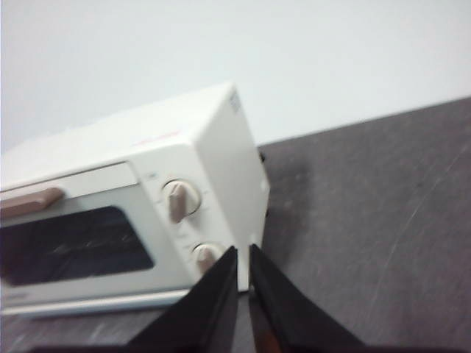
Input: Suppose a tracker confused the two and placed the cream TOSHIBA toaster oven near 123,205 at the long beige handle near 37,201's location. In the image, is its error toward the right or left?
Output: Left.
Input: If I poke the left side of the long beige handle near 37,201, as seen in the image, does it move closer to the cream TOSHIBA toaster oven near 123,205?
Output: Yes.
